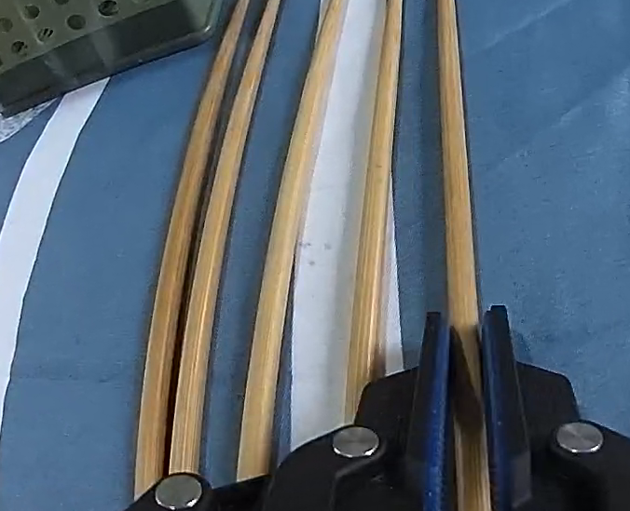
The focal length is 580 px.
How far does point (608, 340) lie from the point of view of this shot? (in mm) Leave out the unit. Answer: 116
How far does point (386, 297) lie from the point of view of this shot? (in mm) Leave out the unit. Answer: 143
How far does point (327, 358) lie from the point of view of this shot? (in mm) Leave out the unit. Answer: 140
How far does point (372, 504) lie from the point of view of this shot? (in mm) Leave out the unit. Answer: 76
